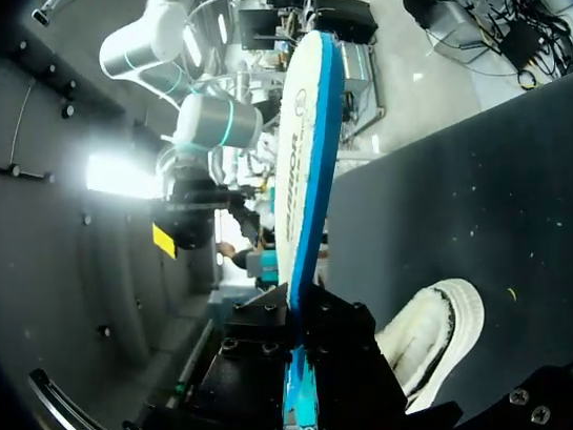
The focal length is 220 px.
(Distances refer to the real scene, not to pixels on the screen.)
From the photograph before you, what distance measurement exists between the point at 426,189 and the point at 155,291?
439.4 centimetres

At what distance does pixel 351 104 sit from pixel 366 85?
361mm

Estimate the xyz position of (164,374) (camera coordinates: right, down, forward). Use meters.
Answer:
(-2.001, 2.584, 2.477)

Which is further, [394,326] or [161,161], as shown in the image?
[161,161]

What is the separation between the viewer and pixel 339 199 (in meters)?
0.583

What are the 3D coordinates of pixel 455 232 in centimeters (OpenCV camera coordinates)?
(17.2, 2.0, 17.9)

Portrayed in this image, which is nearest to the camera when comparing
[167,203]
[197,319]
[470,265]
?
[470,265]

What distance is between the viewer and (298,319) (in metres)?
0.088

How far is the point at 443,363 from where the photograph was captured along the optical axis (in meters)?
0.128

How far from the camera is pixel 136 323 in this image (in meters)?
2.541

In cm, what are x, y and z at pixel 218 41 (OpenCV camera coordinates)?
(-170.5, -408.7, 390.5)

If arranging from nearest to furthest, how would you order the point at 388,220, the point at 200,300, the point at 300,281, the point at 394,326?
the point at 300,281
the point at 394,326
the point at 388,220
the point at 200,300

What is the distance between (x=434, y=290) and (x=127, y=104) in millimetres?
3301

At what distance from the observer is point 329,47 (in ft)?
0.194

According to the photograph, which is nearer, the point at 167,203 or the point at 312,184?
the point at 312,184

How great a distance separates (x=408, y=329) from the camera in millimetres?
183

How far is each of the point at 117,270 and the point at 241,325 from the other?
330.5cm

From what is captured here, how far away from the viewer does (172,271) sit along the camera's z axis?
13.938ft

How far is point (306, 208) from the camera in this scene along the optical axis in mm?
74

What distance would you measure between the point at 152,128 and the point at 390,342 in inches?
149.68

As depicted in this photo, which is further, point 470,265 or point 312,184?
point 470,265

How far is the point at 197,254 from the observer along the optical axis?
509.9cm

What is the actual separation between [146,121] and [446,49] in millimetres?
3549
